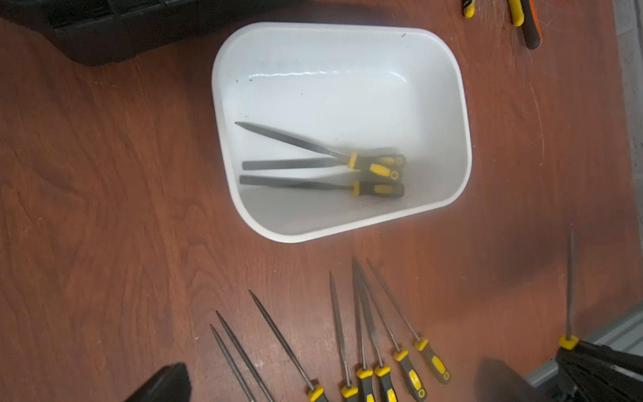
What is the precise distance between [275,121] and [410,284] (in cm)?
23.4

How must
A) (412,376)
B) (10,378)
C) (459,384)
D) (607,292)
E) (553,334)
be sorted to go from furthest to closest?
(607,292)
(553,334)
(459,384)
(412,376)
(10,378)

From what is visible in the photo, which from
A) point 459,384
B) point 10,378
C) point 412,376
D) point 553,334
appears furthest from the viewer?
point 553,334

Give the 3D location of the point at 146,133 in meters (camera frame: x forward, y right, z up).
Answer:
(0.275, -0.149, 0.055)

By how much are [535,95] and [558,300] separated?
0.29 meters

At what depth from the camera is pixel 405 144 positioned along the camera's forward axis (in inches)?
14.37

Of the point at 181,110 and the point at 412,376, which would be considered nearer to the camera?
the point at 181,110

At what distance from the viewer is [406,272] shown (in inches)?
14.51

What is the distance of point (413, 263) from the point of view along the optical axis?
37.2 centimetres

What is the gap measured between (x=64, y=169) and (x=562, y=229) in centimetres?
62.2

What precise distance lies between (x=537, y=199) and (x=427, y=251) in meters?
0.21

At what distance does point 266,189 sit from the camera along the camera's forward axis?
0.31 metres

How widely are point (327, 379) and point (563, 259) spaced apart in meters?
0.41

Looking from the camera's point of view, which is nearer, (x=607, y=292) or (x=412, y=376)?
(x=412, y=376)

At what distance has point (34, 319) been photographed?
0.814ft

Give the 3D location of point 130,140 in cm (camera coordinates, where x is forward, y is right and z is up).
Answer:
(27.1, -16.1, 4.8)

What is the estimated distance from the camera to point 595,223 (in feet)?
1.65

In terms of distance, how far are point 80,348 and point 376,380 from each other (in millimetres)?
281

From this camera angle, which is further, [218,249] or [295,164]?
[295,164]

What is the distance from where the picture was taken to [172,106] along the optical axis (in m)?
0.28

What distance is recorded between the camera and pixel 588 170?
0.50 metres

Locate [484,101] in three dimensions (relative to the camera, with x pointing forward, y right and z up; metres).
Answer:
(0.416, 0.224, 0.128)

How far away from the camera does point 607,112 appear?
1.715 ft
